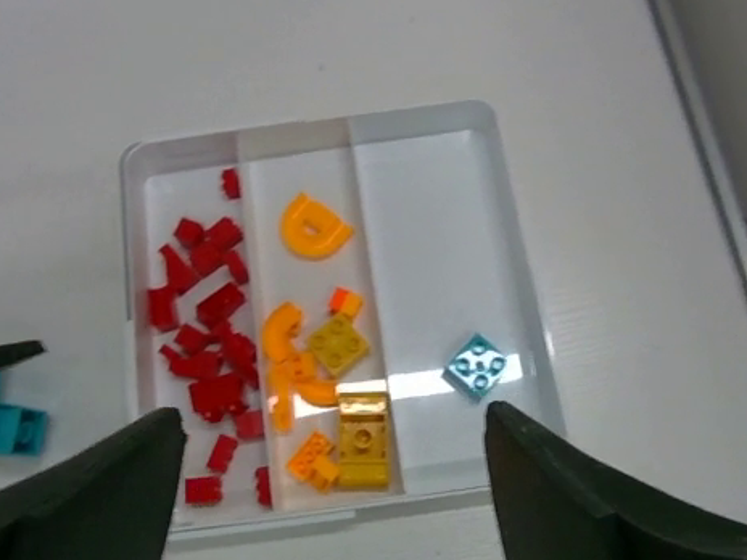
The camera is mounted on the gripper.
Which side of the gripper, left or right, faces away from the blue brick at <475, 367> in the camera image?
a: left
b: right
a
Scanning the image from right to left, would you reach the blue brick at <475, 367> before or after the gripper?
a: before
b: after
a
